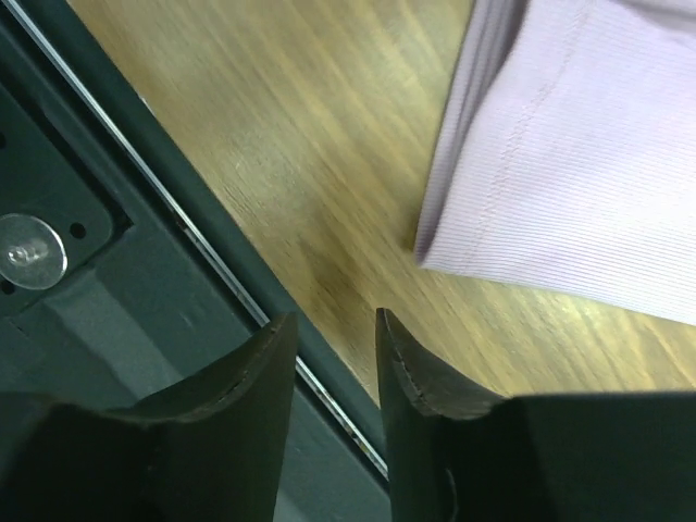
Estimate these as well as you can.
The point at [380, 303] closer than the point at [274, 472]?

No.

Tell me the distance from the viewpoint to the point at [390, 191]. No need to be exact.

16 cm.

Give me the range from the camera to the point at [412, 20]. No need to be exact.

14 cm.

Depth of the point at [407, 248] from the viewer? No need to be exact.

17 cm.

